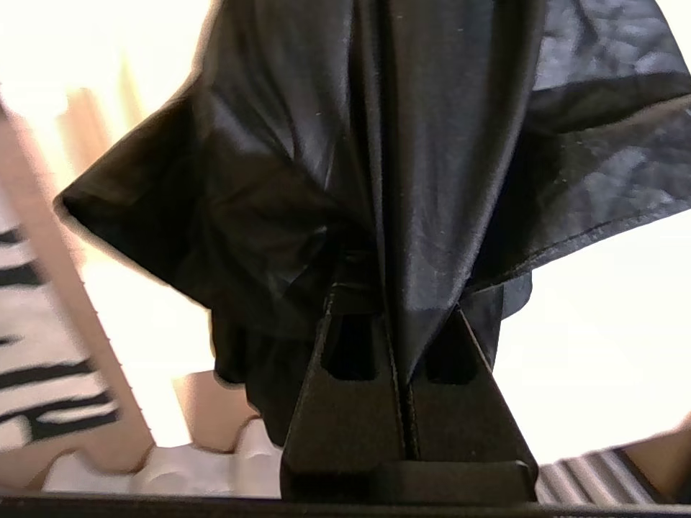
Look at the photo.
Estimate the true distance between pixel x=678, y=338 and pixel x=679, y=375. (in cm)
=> 6.3 centimeters.
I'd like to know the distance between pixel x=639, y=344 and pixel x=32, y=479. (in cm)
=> 94.4 centimeters.
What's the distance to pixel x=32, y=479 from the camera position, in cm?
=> 79.9 centimeters.
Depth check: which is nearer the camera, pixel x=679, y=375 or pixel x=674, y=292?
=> Pixel x=674, y=292.
